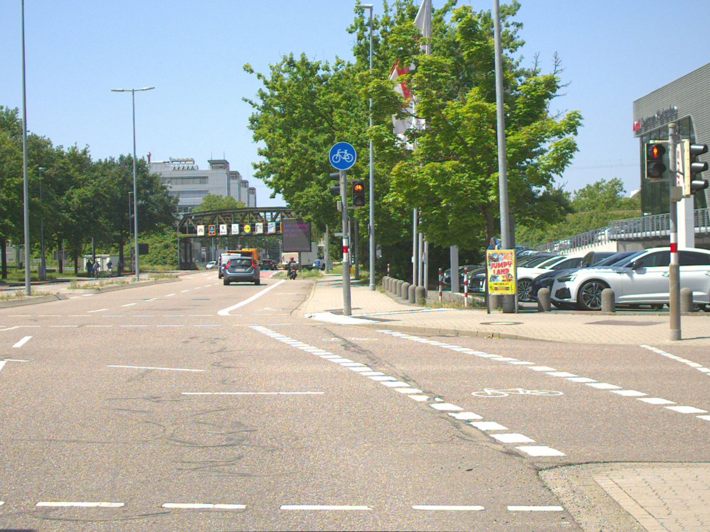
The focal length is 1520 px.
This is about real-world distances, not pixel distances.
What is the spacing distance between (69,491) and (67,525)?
1118 mm

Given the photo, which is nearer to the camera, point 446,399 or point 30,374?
point 446,399

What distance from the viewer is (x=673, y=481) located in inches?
374

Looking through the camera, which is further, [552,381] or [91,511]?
[552,381]

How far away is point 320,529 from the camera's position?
802cm

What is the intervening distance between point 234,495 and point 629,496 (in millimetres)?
2345

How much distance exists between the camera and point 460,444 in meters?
11.4

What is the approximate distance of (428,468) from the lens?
1010cm

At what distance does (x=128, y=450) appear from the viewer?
11.0 m

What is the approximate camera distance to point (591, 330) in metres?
25.0

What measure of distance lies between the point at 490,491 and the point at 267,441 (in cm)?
284

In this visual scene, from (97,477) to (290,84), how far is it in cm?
5730

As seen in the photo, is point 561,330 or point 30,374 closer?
point 30,374

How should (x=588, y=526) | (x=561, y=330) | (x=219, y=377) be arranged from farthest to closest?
(x=561, y=330) > (x=219, y=377) > (x=588, y=526)

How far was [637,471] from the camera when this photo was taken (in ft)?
32.8

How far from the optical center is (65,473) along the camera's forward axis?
982 centimetres

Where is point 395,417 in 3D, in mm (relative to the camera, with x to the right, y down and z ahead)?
(340, 1277, 12880)

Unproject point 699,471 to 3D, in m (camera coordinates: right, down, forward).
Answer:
(2.26, 1.34, 10.01)

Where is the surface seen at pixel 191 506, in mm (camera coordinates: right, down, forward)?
(-930, 1358, 8615)

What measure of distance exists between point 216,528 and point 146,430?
13.4 feet

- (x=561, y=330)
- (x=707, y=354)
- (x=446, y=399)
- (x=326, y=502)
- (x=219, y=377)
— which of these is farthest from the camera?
(x=561, y=330)

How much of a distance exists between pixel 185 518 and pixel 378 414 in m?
4.97

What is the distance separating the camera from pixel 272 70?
6610 centimetres
